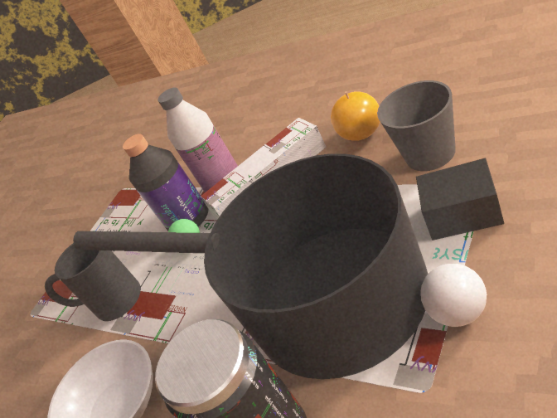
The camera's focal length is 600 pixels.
Please tell me the depth of the box at x=265, y=161 as seen from the camera. Measure in mm. A rough figure will do. Format: JSON
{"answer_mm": 807}
From this vantage point, how far off is the point at x=272, y=235 (mm)? A rough figure will do. Format: JSON
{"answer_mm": 691}
I'd like to know the distance between the cup at x=425, y=137 and the pot at x=307, y=260. Measure in mm. A rough figure will do. Format: JSON
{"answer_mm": 192}
Distance of the cup at x=425, y=137 from the lens (mm)? A rough figure will do. Format: JSON
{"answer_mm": 682}
Tell me the distance from the camera to the bottle at x=163, y=183. Measure in mm. A rough figure will do. Format: JSON
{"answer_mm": 778}
